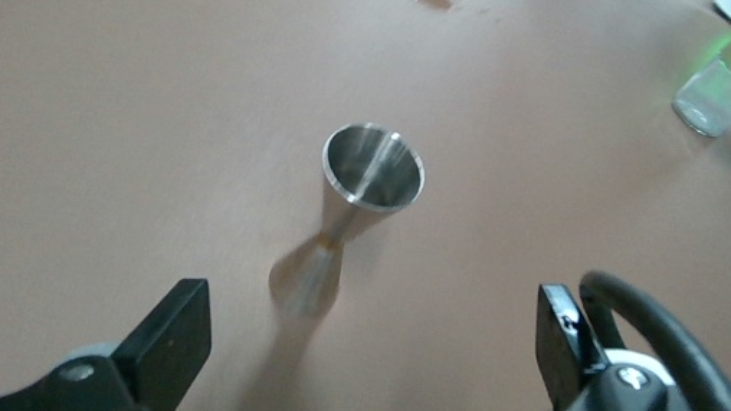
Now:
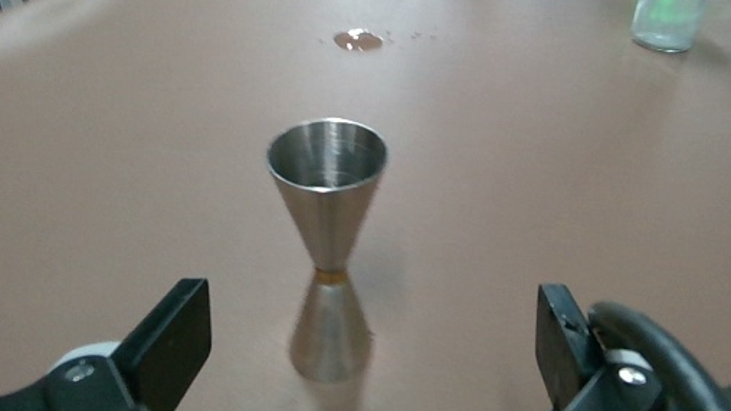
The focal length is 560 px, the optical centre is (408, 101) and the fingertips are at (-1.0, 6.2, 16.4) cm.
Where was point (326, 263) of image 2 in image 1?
[331, 233]
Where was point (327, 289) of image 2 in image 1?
[322, 251]
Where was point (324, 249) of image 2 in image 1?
[335, 226]
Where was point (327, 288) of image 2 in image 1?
[323, 250]
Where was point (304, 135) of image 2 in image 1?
[360, 135]
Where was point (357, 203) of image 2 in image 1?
[376, 217]
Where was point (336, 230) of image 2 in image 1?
[352, 224]
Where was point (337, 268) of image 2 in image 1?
[338, 241]
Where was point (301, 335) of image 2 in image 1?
[286, 270]
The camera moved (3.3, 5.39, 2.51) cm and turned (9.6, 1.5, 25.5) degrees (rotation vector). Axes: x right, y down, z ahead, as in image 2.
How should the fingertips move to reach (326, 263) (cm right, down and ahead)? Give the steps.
Same point in image 1: (331, 233)
Lens distortion: small
With the camera's turn undone = (331, 233) rotated by (-9.6, -1.5, -25.5) degrees = (401, 360)
Disparity in y = 360 - 263 = 97 px
Pixels from centre = 360 - 101 = 259 px
Depth = (focal length * move down - pixels from centre * move ahead) / disparity = (560 * 5.39 - 259 * 2.51) / 97 = (3018.4 - 650.09) / 97 = 2368.31 / 97 = 24.4 cm
Right of the camera = (x - centre x) * depth / focal length = (326 - 408) * 24.4 / 560 = -3.6 cm
Down from the camera = (y - centre y) * depth / focal length = (263 - 101) * 24.4 / 560 = 7.1 cm
From the fingertips = (right, down, depth) - fingertips = (-3.6, 7.1, 24.4) - (-1.0, 6.2, 16.4) = (-2.6, 0.9, 8.0) cm
Is that point where the fingertips would close? no
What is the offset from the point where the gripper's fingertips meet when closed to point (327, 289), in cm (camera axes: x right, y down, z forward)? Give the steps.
Same point in image 1: (322, 251)
Lens distortion: small
With the camera's turn undone = (322, 251) rotated by (-9.6, -1.5, -25.5) degrees = (401, 383)
Disparity in y = 383 - 289 = 94 px
Pixels from centre = 383 - 101 = 282 px
Depth = (focal length * move down - pixels from centre * move ahead) / disparity = (560 * 5.39 - 282 * 2.51) / 94 = (3018.4 - 707.82) / 94 = 2310.58 / 94 = 24.6 cm
Right of the camera = (x - centre x) * depth / focal length = (327 - 408) * 24.6 / 560 = -3.6 cm
Down from the camera = (y - centre y) * depth / focal length = (289 - 101) * 24.6 / 560 = 8.3 cm
From the fingertips = (right, down, depth) - fingertips = (-3.6, 8.3, 24.6) - (-1.0, 6.2, 16.4) = (-2.6, 2.1, 8.2) cm
Is that point where the fingertips would close? no
